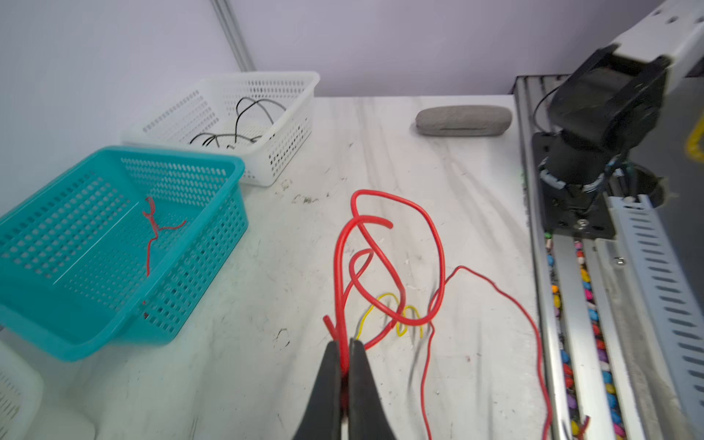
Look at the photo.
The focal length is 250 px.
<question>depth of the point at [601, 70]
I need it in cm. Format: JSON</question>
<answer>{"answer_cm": 26}</answer>
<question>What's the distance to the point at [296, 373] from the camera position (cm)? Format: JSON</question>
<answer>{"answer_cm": 27}</answer>
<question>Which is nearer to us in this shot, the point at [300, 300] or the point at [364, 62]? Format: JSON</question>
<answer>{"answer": "point at [300, 300]"}</answer>
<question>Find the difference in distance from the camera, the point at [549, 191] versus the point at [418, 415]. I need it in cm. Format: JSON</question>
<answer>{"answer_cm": 12}</answer>
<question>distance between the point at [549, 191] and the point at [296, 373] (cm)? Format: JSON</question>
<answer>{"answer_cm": 40}</answer>
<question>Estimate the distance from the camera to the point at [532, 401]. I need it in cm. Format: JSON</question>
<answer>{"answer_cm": 22}</answer>
